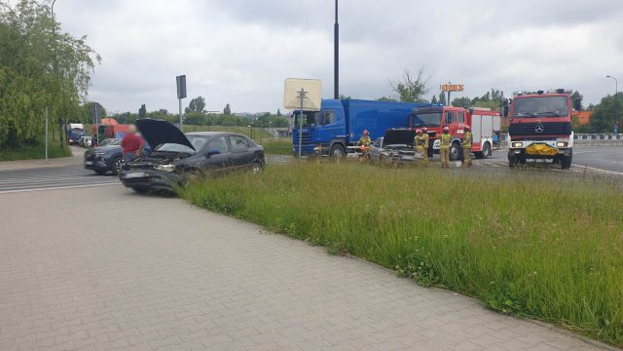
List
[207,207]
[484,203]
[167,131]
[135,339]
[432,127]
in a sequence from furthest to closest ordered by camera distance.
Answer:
1. [432,127]
2. [167,131]
3. [207,207]
4. [484,203]
5. [135,339]

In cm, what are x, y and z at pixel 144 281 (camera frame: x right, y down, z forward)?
(-176, 111, 520)

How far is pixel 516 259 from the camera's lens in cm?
455

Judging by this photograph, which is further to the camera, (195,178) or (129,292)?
(195,178)

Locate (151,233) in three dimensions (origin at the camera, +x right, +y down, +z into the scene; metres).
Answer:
(-2.46, 0.89, 7.58)

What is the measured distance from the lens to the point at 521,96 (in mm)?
18938

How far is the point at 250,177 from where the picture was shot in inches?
426

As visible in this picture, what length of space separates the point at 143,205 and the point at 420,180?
5761mm

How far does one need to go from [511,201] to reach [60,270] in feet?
20.6

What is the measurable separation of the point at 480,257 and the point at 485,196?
3430 mm

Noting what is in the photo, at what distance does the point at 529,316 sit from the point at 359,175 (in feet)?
21.8

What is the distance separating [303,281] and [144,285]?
5.36 ft

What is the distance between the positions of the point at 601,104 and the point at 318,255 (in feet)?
276

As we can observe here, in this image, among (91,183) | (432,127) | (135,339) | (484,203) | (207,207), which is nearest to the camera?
(135,339)

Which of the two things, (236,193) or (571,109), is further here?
(571,109)

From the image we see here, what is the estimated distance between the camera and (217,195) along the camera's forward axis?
390 inches

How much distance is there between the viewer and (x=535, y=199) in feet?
25.0

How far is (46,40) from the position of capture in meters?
26.0

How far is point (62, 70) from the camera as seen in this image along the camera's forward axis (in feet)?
89.0

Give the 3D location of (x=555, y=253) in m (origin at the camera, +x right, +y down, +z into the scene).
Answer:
(2.28, 0.72, 4.61)

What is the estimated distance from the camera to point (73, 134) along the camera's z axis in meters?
60.8

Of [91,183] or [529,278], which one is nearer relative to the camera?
[529,278]

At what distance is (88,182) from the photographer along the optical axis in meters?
16.1
